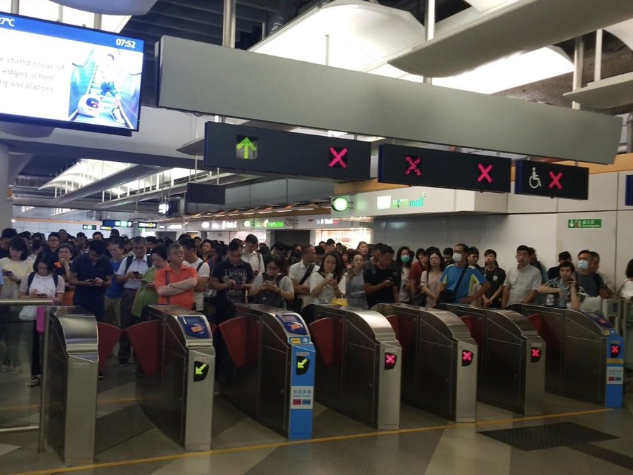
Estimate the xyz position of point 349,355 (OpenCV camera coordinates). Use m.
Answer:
(0.31, 1.08, 5.91)

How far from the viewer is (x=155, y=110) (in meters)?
9.77

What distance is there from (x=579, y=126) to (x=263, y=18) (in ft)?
13.3

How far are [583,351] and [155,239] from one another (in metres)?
6.43

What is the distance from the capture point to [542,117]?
257 inches

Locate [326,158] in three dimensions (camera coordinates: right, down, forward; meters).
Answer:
(0.09, -0.72, 5.91)

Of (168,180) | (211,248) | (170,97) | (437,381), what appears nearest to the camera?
(170,97)

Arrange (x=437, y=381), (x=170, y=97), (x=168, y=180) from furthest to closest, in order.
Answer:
(x=168, y=180) → (x=437, y=381) → (x=170, y=97)

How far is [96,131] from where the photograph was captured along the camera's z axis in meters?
5.06

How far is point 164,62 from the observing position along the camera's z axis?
4637 millimetres

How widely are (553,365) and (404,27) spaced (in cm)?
404

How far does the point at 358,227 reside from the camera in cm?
1467

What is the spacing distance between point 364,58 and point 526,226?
14.4ft

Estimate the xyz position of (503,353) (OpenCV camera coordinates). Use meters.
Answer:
(1.88, 1.16, 6.43)

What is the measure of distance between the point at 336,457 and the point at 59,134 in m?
6.83

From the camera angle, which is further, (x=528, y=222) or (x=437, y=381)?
(x=528, y=222)

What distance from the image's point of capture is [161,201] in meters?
25.4

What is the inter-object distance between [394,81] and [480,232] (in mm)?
5917

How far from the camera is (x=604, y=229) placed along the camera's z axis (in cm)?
895

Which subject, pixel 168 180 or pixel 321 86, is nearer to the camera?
pixel 321 86

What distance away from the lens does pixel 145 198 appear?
21.3 meters

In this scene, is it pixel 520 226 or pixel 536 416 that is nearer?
pixel 536 416

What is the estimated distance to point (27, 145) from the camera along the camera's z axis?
927cm
